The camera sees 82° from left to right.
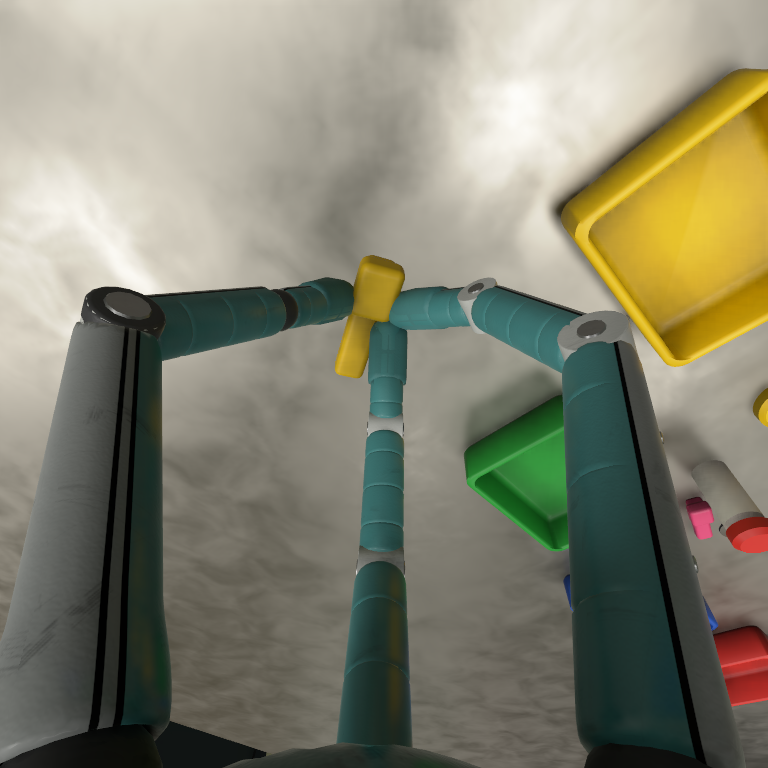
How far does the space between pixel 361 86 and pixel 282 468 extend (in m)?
0.30

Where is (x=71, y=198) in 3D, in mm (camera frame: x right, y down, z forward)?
(-187, -111, 262)

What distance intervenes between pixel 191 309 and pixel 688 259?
27.9 centimetres

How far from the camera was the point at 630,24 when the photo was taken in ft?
0.65

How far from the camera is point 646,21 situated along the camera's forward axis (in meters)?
0.20

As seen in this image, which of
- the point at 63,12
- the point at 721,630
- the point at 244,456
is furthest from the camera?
the point at 721,630

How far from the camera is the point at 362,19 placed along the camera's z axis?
204 millimetres

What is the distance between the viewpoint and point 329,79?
0.717ft

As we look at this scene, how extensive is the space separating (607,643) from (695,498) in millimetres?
422

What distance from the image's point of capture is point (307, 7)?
0.20m

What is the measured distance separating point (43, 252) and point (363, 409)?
0.784ft

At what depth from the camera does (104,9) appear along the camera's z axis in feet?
0.68

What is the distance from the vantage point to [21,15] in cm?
21.1

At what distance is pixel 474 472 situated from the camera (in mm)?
336

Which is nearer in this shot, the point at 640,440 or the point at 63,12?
the point at 640,440

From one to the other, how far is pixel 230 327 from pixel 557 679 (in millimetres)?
748

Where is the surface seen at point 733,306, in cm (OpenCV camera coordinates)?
(20.8, -4.6, 26.0)

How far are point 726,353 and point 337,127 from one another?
0.948 ft

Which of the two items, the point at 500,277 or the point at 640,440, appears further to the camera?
the point at 500,277

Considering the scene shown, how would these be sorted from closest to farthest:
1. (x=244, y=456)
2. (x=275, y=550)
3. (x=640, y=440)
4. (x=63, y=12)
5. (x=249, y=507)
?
(x=640, y=440), (x=63, y=12), (x=244, y=456), (x=249, y=507), (x=275, y=550)

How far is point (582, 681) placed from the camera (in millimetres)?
48

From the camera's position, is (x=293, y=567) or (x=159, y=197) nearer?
(x=159, y=197)

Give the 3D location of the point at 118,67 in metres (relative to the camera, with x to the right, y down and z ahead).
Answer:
(-0.134, -0.160, 0.221)
